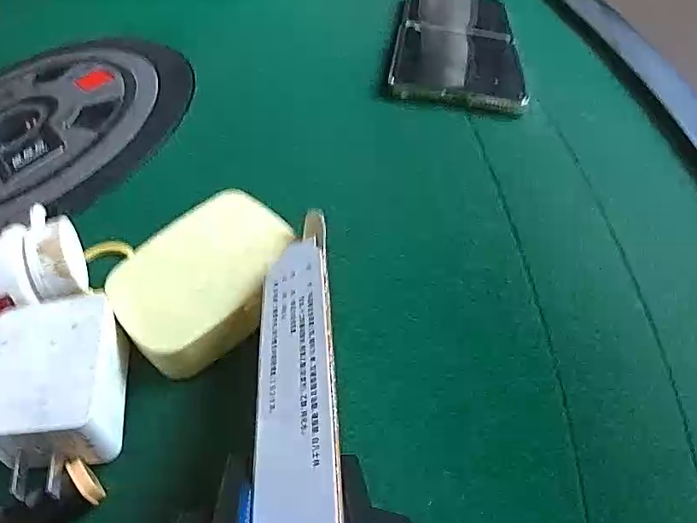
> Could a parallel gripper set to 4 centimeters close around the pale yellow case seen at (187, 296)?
no
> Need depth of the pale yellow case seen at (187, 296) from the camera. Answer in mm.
166 millimeters
